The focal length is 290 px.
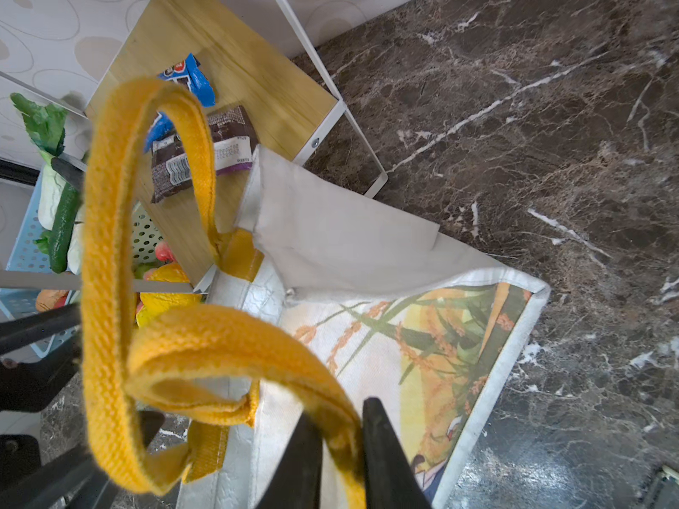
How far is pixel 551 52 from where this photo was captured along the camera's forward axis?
0.318 m

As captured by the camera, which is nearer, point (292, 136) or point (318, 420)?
point (318, 420)

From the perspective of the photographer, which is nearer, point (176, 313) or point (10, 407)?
point (176, 313)

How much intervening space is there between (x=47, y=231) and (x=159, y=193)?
47.2 centimetres

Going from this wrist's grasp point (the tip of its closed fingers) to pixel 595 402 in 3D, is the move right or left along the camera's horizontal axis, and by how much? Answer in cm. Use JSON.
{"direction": "right", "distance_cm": 24.9}

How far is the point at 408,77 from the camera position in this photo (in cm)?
37.7

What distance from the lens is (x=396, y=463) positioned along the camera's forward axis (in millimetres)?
66

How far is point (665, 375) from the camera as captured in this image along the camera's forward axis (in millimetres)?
258

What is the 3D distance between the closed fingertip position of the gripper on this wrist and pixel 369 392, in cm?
16.9

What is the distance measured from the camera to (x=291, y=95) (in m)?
0.243

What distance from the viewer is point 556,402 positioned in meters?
0.286

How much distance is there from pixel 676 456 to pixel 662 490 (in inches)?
1.22

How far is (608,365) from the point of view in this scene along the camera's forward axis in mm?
273

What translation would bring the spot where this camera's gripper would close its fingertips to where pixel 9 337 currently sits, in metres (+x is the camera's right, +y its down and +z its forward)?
(-0.140, -0.017, 0.027)

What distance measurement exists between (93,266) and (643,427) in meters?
0.418

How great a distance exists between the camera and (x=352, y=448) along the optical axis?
0.080 metres

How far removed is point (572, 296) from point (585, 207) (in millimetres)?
88

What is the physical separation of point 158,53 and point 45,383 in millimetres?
319

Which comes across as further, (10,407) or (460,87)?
(460,87)

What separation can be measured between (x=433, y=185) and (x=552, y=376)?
230 mm

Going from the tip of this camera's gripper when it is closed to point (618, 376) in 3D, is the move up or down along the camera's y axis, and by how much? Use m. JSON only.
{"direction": "down", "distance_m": 0.060}

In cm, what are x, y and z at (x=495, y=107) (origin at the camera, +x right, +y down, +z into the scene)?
(18.5, -16.3, 33.4)

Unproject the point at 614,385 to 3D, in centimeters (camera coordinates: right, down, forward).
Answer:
(26.4, 11.7, 27.0)

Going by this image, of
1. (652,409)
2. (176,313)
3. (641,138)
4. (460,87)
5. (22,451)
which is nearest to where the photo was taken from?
(176,313)

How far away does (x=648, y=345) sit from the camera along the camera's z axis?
0.264 metres

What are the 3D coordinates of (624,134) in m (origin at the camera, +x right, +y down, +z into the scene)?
(0.291, -0.115, 0.287)

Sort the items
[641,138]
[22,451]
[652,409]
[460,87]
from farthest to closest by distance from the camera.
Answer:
[460,87], [641,138], [652,409], [22,451]
